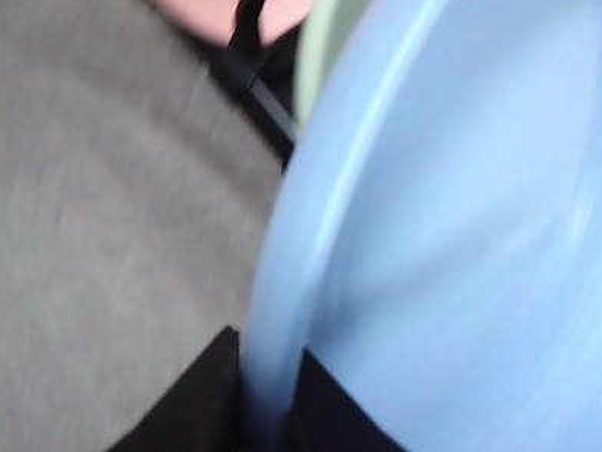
Input: Pick the nearer of the point at x=555, y=42 and the point at x=384, y=185. Tell me briefly.
Output: The point at x=384, y=185 is in front.
Input: Any idea how far the point at x=252, y=182 is from the point at x=447, y=402? Tell me briefly.
Output: Around 19.3 cm, point to point.
Input: What's the depth of the point at x=501, y=54 in this frame? Tell me briefly.
Output: The depth is 14.8 cm.
Input: I'd like the distance from the camera to the point at x=252, y=182. Tell me briefly.
Output: The camera is 35.7 cm from the point at x=252, y=182.
